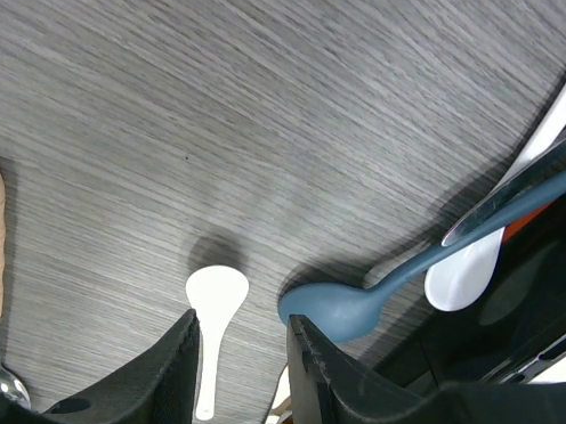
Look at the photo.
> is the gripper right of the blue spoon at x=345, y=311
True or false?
false
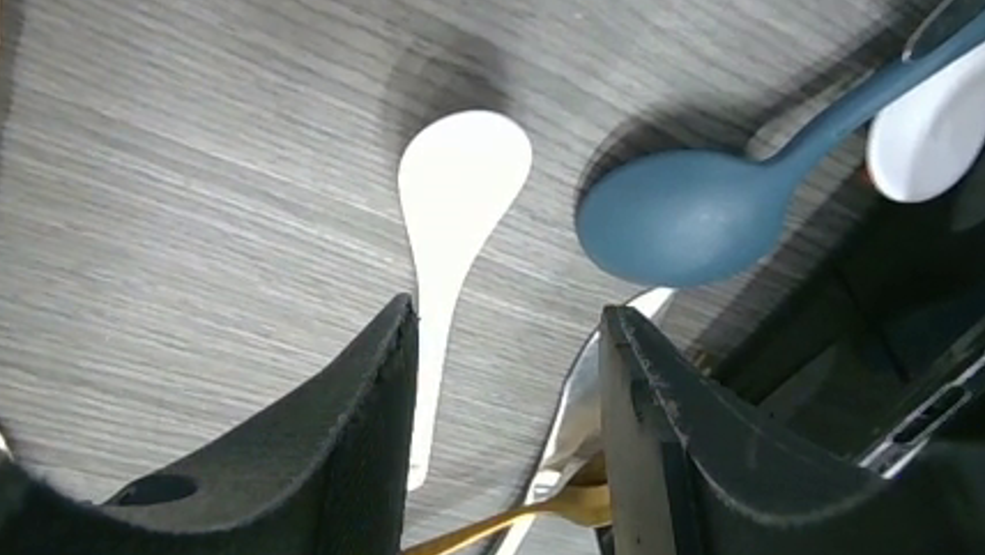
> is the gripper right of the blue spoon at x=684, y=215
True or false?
false
